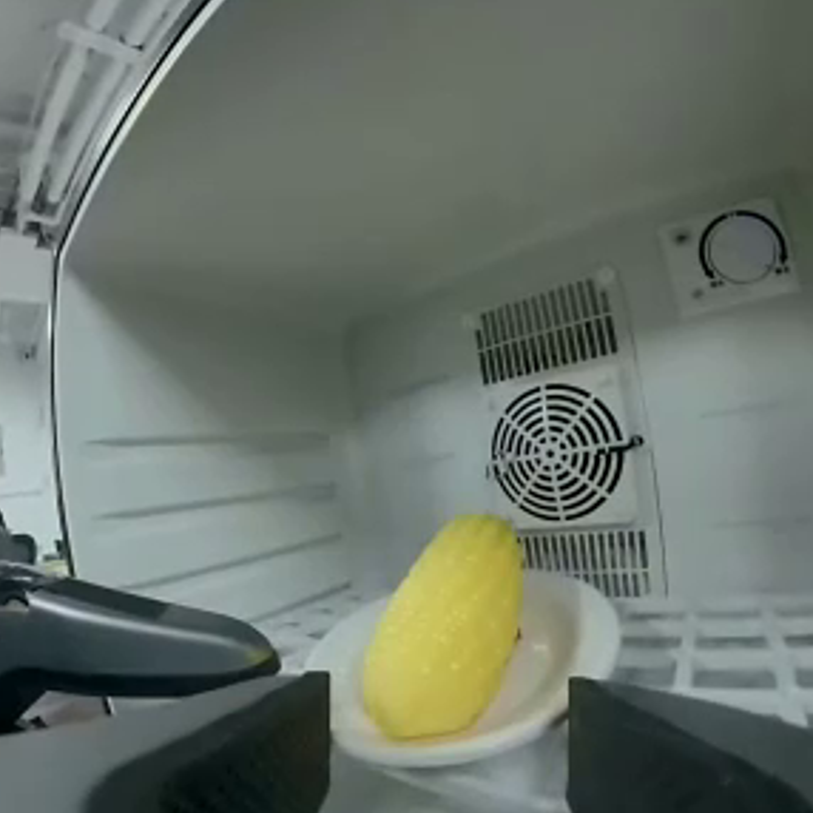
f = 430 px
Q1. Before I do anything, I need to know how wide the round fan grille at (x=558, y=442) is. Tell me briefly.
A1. Just about 7.9 cm.

